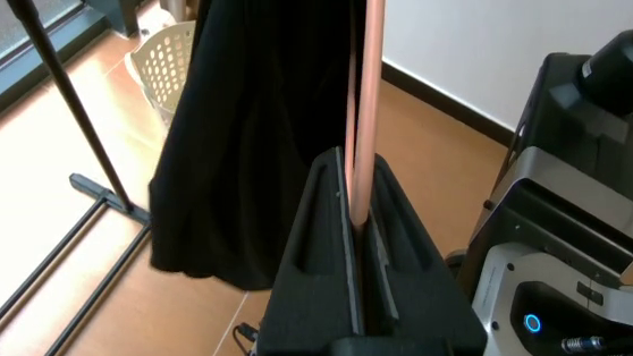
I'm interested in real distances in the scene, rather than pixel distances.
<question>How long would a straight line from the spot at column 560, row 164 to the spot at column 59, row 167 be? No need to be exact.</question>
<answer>Best guess: 130 centimeters.</answer>
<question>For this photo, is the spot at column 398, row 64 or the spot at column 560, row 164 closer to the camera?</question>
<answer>The spot at column 560, row 164 is closer to the camera.</answer>
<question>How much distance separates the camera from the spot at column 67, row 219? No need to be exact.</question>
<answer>Roughly 108 centimeters.</answer>
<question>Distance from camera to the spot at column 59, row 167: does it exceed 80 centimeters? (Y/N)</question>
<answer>Y</answer>
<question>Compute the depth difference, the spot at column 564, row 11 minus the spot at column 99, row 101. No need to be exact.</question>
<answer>Roughly -18 centimeters.</answer>
